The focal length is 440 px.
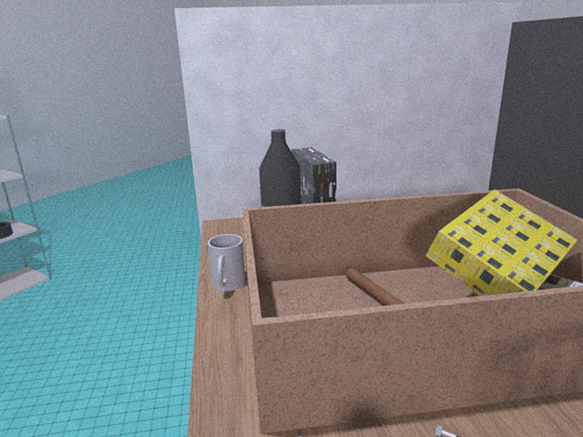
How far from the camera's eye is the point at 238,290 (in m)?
0.91

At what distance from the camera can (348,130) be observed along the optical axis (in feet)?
4.14

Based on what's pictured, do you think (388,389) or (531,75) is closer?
(388,389)

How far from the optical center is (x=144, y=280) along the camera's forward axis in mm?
2189

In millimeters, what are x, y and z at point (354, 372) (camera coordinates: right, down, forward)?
(80, 197, 557)

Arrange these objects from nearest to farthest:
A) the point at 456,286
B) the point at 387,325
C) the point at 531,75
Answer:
1. the point at 387,325
2. the point at 456,286
3. the point at 531,75

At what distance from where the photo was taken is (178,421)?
4.435 ft

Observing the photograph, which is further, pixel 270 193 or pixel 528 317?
pixel 270 193

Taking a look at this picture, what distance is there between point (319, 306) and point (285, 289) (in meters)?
0.09

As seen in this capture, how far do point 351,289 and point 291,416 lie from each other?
1.211ft

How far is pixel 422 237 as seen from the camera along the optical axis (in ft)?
3.10

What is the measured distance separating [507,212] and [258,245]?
0.47m

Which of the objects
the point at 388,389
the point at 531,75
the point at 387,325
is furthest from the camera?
the point at 531,75

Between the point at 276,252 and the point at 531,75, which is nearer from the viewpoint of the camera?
the point at 276,252

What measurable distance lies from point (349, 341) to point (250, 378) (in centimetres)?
21.0

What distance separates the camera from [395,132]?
4.225 feet

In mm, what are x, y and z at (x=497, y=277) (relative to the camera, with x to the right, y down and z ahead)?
(315, 90, 667)

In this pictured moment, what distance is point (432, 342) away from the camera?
1.824ft

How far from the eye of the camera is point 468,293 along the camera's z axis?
34.24 inches

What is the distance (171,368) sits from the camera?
62.19 inches

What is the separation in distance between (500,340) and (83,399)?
137.6 centimetres

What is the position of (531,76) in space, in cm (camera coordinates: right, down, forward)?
(64.4, -38.1, 117.1)

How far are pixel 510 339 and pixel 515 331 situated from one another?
0.046ft
